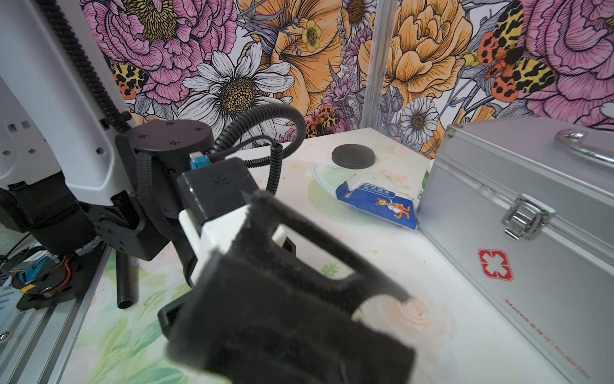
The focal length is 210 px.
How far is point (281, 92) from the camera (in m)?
0.629
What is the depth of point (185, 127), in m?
0.182
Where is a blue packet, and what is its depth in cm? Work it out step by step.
Position in the image: (376, 200)
Opposite edges: (339, 186), (414, 215)
Size in pixels = √((414 - 339)² + (215 - 186)²) = 80 px
Real size ≈ 13.4 cm
Depth = focal length × real size / size in pixels = 210 × 13.4 / 80 = 35.2 cm
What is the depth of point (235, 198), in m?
0.092
